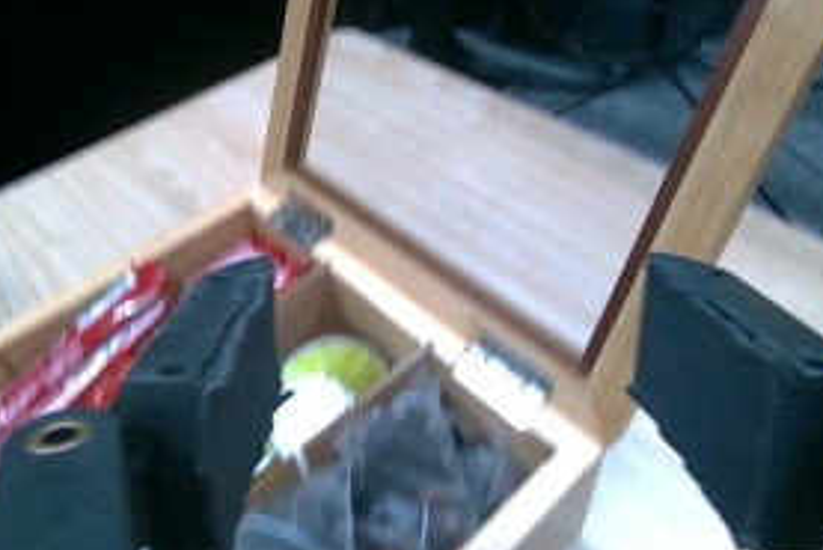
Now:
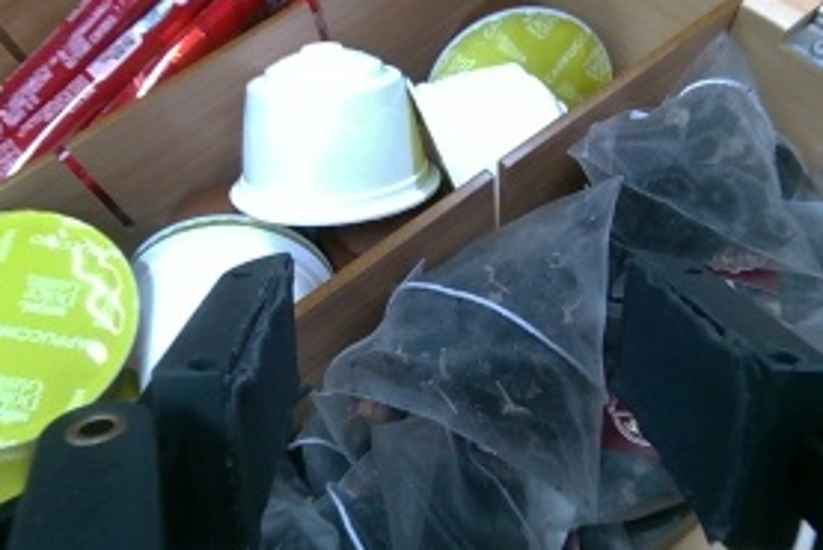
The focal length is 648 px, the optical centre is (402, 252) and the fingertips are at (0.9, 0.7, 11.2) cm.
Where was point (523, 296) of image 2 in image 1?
[312, 519]
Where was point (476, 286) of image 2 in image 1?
[287, 516]
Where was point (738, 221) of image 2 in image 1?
[429, 469]
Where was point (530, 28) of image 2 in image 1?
[334, 347]
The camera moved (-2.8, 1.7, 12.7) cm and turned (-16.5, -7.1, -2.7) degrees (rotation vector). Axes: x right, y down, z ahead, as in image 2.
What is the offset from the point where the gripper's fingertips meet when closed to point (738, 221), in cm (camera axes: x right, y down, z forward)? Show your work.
Same point in image 1: (429, 469)
Lens distortion: small
Corrected for the turn = (429, 469) rotated by (16.5, 7.1, 2.7) degrees = (502, 279)
Shift in x = 502 - 738 = -236 px
Pixels from centre = 502 - 402 = 100 px
Depth = (focal length * move right - pixels from centre * move ahead) / shift = (648 * (-2.8) - 100 * 12.7) / (-236) = (-1814.4 - 1270) / (-236) = -3084.4 / (-236) = 13.1 cm
Right of the camera = (x - centre x) * depth / focal length = (738 - 402) * 13.1 / 648 = 6.8 cm
Down from the camera = (y - centre y) * depth / focal length = (221 - 252) * 13.1 / 648 = -0.6 cm
Offset = (right, down, depth) - fingertips = (6.8, -0.6, 13.1) - (0.9, 0.7, 11.2) = (5.9, -1.3, 1.9) cm
Would closing now pinch that exact spot? no
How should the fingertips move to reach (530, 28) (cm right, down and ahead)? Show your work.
Same point in image 1: (334, 347)
Lens distortion: small
Corrected for the turn = (334, 347) rotated by (16.5, 7.1, 2.7) degrees = (415, 158)
Shift in y = 158 - 28 = 130 px
Pixels from centre = 158 - 252 = -94 px
Depth = (focal length * move down - pixels from centre * move ahead) / shift = (648 * 1.7 - (-94) * 12.7) / 130 = (1101.6 - (-1193.8)) / 130 = 2295.4 / 130 = 17.7 cm
Right of the camera = (x - centre x) * depth / focal length = (530 - 402) * 17.7 / 648 = 3.5 cm
Down from the camera = (y - centre y) * depth / focal length = (28 - 252) * 17.7 / 648 = -6.1 cm
Offset = (right, down, depth) - fingertips = (3.5, -6.1, 17.7) - (0.9, 0.7, 11.2) = (2.6, -6.8, 6.5) cm
Would closing now pinch that exact spot? no
